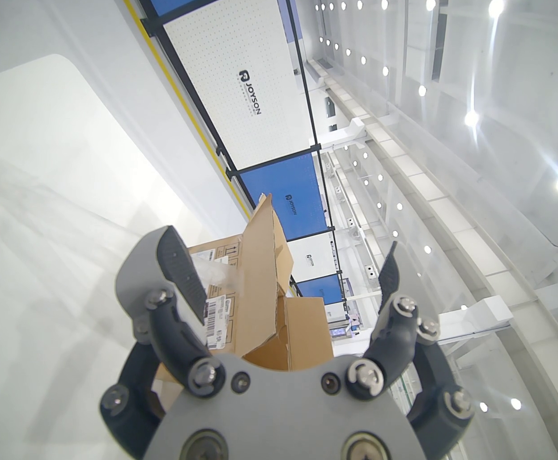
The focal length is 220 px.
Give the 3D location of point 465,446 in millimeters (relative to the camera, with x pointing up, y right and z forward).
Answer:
(-5347, 4564, 4348)

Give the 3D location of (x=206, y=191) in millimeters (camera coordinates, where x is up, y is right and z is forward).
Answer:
(373, -694, 2070)

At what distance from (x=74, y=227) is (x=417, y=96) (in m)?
6.61

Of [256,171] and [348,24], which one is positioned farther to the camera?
[348,24]

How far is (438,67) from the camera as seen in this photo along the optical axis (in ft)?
13.47

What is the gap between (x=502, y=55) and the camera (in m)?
2.74

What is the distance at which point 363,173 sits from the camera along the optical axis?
742.8cm

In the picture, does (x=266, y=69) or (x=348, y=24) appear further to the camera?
(x=348, y=24)

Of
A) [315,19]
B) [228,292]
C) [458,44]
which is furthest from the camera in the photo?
[315,19]

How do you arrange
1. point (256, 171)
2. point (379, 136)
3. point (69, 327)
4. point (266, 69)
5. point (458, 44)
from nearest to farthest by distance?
point (69, 327), point (266, 69), point (256, 171), point (458, 44), point (379, 136)

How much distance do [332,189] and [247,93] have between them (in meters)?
5.40

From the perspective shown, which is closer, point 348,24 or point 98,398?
point 98,398

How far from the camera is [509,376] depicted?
11.245ft

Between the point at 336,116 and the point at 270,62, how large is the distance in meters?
6.13

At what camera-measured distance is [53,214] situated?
0.26m

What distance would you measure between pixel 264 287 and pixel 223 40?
2286 millimetres

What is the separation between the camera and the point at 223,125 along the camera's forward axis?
7.474 ft

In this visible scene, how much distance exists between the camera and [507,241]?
3.61 metres

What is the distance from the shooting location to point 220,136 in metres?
2.36

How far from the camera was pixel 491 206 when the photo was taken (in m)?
3.80

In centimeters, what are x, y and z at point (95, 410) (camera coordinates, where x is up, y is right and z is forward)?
(-22.5, -23.0, 24.8)

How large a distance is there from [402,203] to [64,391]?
22.294ft

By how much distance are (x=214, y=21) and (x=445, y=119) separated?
4.91 meters
